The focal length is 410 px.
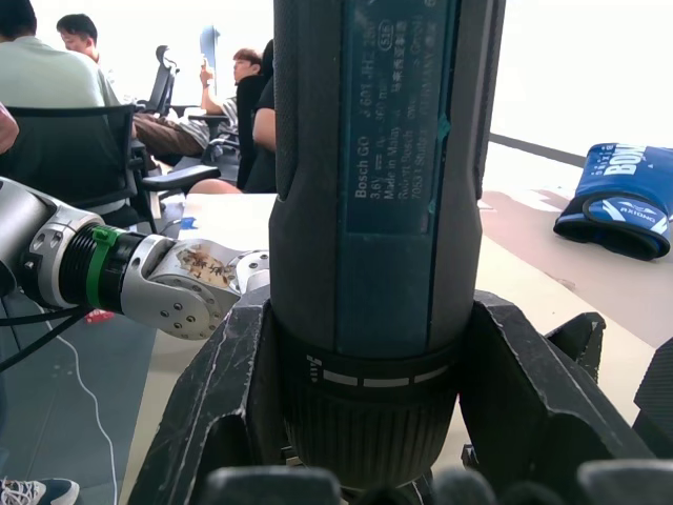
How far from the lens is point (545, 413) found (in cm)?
5.6

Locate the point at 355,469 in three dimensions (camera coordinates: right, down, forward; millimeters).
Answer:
(3, 43, 80)

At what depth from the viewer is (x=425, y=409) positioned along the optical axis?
0.075 metres

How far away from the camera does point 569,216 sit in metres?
0.574

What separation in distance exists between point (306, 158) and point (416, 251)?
0.022 metres

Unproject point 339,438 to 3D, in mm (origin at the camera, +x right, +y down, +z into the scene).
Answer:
(0, 35, 77)

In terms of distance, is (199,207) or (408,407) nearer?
(408,407)

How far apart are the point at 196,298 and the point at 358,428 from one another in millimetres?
206

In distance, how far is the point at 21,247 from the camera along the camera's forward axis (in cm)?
25.4

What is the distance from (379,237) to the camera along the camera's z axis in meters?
0.062

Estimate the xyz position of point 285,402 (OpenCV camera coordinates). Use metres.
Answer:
(-0.010, 0.030, 0.082)

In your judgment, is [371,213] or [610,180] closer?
[371,213]

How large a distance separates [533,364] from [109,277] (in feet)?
0.862

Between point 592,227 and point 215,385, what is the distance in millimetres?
615

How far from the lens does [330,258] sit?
0.211ft

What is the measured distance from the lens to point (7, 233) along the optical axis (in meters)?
0.247

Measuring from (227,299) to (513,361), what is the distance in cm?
22.3

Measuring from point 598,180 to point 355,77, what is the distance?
695 mm

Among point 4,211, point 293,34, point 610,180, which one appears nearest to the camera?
point 293,34

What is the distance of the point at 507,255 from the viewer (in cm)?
50.6

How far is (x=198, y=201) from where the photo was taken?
2.096 ft

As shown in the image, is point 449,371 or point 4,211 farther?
point 4,211

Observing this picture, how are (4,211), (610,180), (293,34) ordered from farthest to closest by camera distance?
(610,180), (4,211), (293,34)
